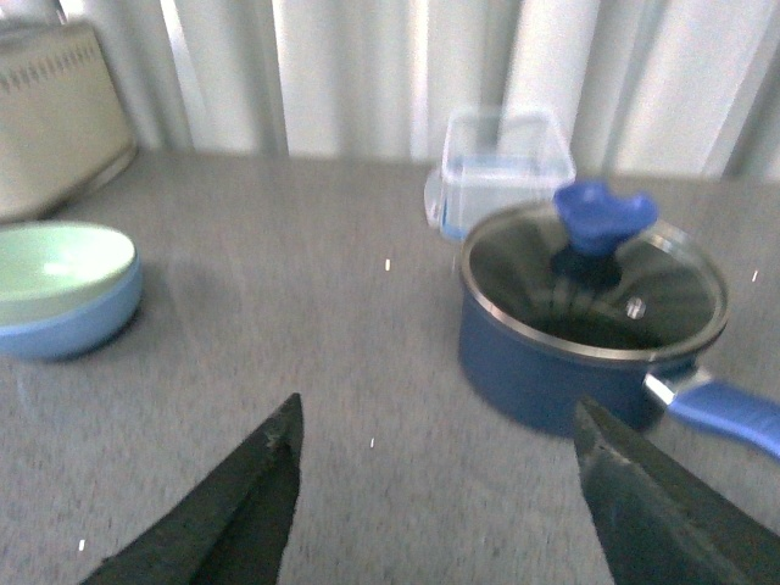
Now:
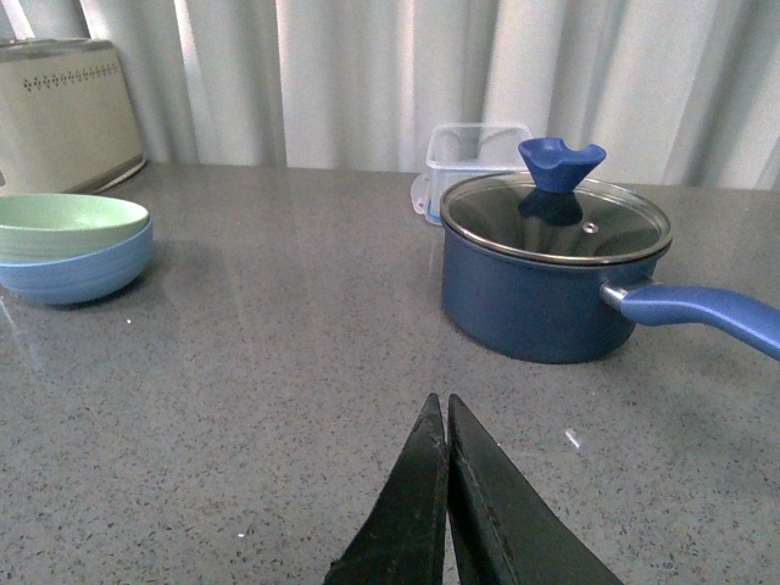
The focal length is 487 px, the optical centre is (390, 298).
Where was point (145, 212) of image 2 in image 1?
[131, 250]
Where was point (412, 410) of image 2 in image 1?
[428, 509]
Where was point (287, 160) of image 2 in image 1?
[288, 145]
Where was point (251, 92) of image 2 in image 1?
[247, 72]
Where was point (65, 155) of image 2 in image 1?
[46, 158]
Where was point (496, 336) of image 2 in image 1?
[520, 412]
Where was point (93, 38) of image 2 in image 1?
[67, 16]
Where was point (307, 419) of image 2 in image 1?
[314, 521]
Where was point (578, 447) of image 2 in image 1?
hidden
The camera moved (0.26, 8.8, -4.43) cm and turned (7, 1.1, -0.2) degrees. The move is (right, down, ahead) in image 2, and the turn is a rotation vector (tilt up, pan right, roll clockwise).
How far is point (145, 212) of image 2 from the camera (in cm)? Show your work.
Match in image 1: (131, 250)
Lens distortion: small
With the camera's turn undone = (131, 250) rotated by (-7, -1.1, 0.2) degrees = (120, 309)
Disparity in y = 309 - 212 = 97 px
Pixels from centre = 309 - 298 = 11 px
Depth = (focal length * move down - pixels from centre * move ahead) / disparity = (487 * 8.8 - 11 * (-4.43)) / 97 = (4285.6 - (-48.73)) / 97 = 4334.33 / 97 = 44.7 cm
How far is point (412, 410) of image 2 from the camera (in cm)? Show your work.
Match in image 1: (428, 509)
Lens distortion: small
With the camera's turn undone = (428, 509) rotated by (-7, -1.1, 0.2) degrees = (420, 584)
Disparity in y = 584 - 410 = 174 px
Pixels from centre = 584 - 298 = 286 px
Depth = (focal length * move down - pixels from centre * move ahead) / disparity = (487 * 8.8 - 286 * (-4.43)) / 174 = (4285.6 - (-1266.98)) / 174 = 5552.58 / 174 = 31.9 cm
